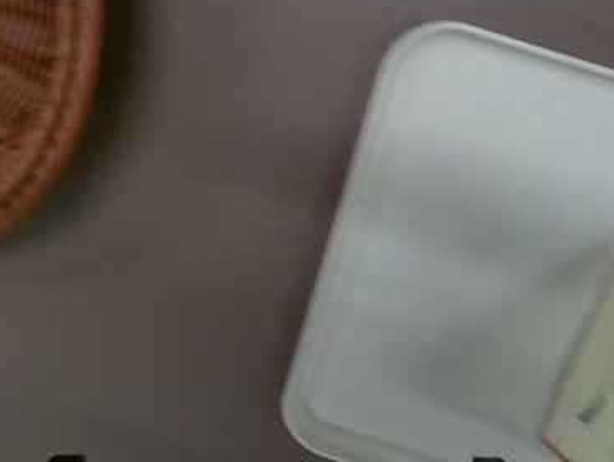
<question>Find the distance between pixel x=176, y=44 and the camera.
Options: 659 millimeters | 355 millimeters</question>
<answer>355 millimeters</answer>
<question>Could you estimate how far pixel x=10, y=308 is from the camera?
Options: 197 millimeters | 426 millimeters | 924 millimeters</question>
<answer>426 millimeters</answer>
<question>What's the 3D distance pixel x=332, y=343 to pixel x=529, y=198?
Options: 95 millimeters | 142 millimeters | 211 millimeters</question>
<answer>142 millimeters</answer>
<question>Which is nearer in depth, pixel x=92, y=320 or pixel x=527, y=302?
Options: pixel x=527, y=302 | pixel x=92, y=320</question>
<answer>pixel x=527, y=302</answer>
